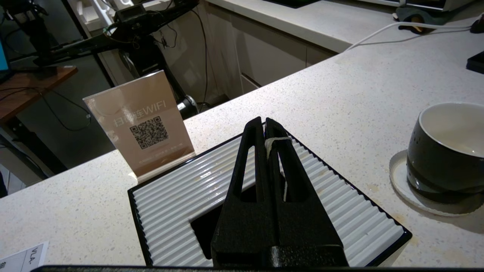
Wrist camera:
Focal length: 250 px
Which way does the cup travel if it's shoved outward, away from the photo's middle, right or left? right
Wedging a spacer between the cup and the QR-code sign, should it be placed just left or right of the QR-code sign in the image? right
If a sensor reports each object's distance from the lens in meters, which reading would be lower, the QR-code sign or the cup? the cup
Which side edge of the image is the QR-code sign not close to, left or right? right
